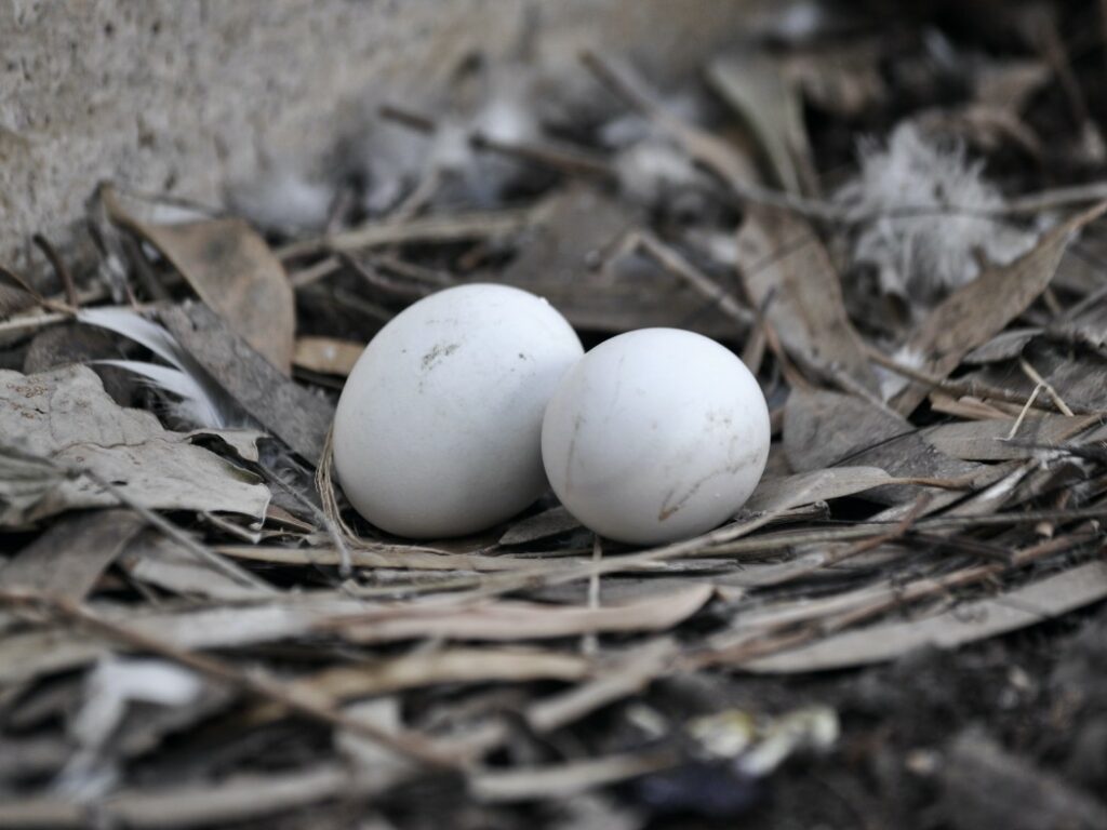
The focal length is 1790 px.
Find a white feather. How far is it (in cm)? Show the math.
Position in the image: (934, 228)
Opposite edges: (862, 155), (1001, 264)
Apparent size = sqrt((1001 - 862)**2 + (264 - 155)**2) = 177 px
Real size ~ 2.9 cm
Depth = focal length * real size / apparent size = 1790 * 2.9 / 177 = 29.3 cm
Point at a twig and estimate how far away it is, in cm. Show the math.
Position in the image: (884, 605)
Opposite edges: (689, 665), (1097, 533)
Apparent size = sqrt((1097 - 689)**2 + (665 - 533)**2) = 429 px
Real size ~ 5.0 cm
Depth = focal length * real size / apparent size = 1790 * 5.0 / 429 = 20.9 cm
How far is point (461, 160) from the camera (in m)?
0.332
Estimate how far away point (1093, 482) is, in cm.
22.9
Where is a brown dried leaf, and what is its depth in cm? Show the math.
Position in the image: (227, 275)
Opposite edges: (107, 188), (293, 334)
Apparent size = sqrt((293 - 107)**2 + (334 - 188)**2) = 236 px
Real size ~ 3.6 cm
Depth = focal length * real size / apparent size = 1790 * 3.6 / 236 = 27.3 cm
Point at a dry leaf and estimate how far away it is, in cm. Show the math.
Position in the image: (519, 618)
Opposite edges: (327, 626), (708, 599)
Apparent size = sqrt((708 - 327)**2 + (626 - 599)**2) = 382 px
Real size ~ 4.4 cm
Depth = focal length * real size / apparent size = 1790 * 4.4 / 382 = 20.6 cm
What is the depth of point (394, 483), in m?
0.235
